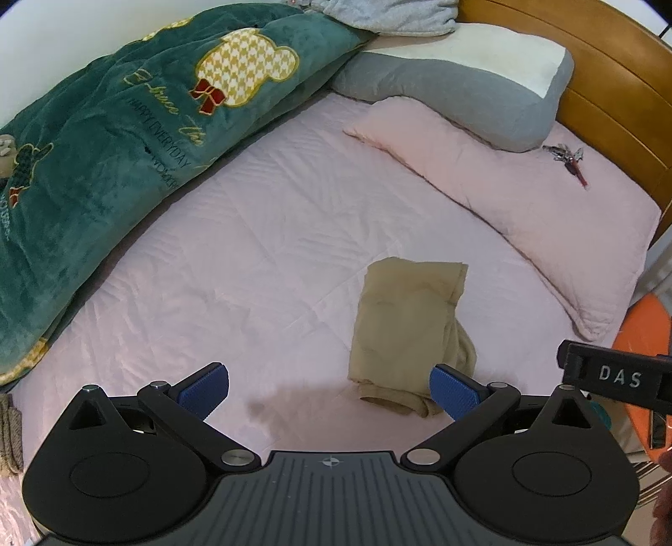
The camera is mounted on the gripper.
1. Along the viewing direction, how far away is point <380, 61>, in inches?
Looks like 24.5 in.
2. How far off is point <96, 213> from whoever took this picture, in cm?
Maybe 43.6 cm.
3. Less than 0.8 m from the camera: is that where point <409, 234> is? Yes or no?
Yes.
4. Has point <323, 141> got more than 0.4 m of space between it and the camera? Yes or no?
Yes.
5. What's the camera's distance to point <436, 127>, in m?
The camera is 0.566 m from point <436, 127>.
